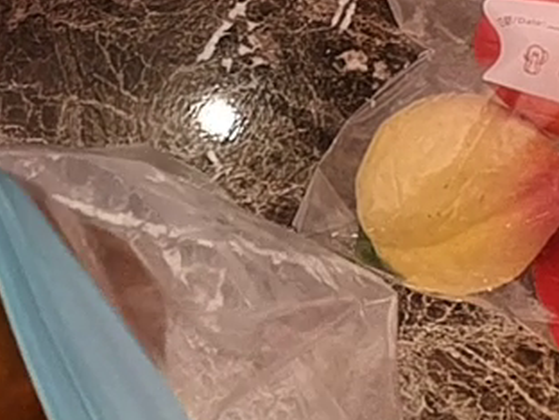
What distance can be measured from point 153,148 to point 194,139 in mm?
23

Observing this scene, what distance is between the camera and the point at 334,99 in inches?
11.37

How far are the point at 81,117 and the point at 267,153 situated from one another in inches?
4.29

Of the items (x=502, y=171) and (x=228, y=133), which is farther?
(x=228, y=133)

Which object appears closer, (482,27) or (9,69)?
(482,27)

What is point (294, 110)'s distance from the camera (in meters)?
0.293

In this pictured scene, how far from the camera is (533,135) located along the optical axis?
196 millimetres

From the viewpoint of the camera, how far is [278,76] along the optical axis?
297 mm

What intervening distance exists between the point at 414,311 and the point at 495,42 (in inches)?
4.95

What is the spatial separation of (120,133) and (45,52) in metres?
0.076

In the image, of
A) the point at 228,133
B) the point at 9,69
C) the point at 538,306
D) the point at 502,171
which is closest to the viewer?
the point at 502,171

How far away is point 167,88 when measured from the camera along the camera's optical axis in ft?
1.016

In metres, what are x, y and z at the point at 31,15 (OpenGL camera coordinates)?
(-0.149, 0.118, -0.338)

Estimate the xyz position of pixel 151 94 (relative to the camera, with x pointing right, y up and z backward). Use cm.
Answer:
(-6.7, 6.0, -31.2)

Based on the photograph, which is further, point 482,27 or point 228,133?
point 228,133

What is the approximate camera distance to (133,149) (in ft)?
1.016

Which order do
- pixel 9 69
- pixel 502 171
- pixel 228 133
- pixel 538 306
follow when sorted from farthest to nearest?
pixel 9 69
pixel 228 133
pixel 538 306
pixel 502 171

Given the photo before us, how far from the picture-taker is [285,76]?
29.6cm

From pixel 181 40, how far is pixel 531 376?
23.8 centimetres

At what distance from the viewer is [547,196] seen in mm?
196

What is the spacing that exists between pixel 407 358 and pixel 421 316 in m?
0.019

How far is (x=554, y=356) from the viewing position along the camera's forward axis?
0.252 meters

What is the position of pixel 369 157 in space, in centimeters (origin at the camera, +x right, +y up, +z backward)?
(3.3, 1.9, -22.3)
